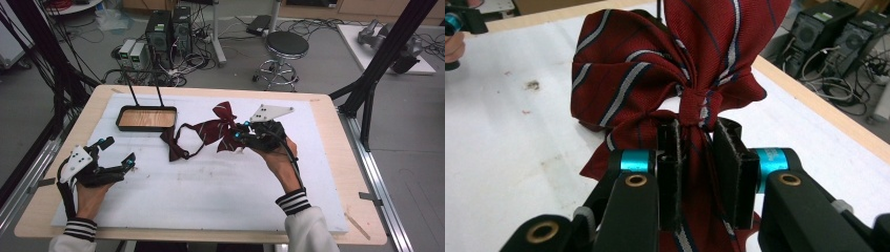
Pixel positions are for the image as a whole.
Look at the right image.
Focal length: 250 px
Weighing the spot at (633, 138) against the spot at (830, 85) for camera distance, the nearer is the spot at (633, 138).
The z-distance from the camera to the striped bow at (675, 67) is 9.2 cm.
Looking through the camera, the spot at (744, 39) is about 9.1 cm away.
